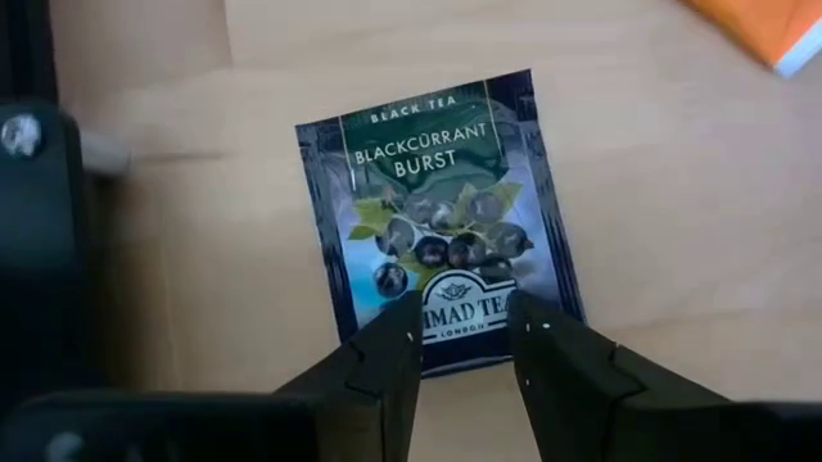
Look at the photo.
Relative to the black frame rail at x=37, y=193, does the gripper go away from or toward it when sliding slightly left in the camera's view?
toward

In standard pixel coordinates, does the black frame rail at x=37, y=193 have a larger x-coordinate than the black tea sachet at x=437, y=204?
no

